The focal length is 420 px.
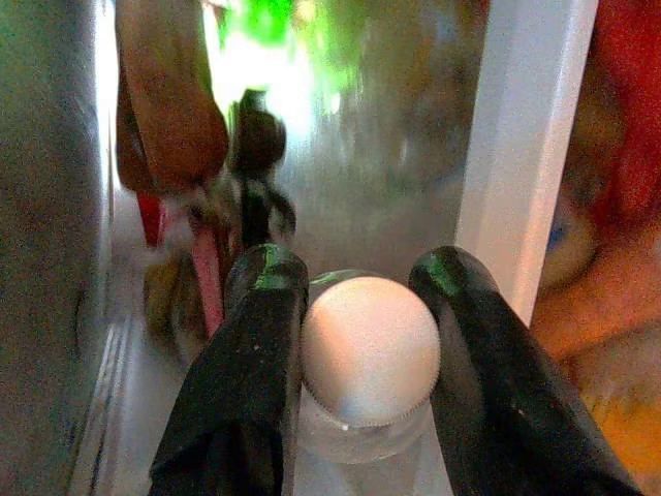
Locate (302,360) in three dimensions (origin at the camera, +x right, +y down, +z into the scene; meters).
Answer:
(-0.006, 0.020, 0.075)

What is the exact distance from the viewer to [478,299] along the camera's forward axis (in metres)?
0.072

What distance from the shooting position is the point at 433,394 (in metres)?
0.084

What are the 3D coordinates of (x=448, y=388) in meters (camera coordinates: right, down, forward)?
(0.021, 0.026, 0.077)

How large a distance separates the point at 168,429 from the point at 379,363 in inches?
1.36

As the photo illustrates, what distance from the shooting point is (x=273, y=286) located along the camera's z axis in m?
0.077

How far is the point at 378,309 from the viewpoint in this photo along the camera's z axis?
0.250 feet

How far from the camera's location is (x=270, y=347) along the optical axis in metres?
0.065

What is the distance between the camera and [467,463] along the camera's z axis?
0.067 m

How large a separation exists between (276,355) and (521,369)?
0.037 meters

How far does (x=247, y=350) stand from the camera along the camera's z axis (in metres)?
0.063

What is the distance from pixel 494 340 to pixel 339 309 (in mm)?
27

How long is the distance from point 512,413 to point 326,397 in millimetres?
31

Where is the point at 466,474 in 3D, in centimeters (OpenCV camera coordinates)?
(2.1, 3.7, 6.8)

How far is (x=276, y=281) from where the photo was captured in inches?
3.15

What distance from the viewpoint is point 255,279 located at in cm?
8.1
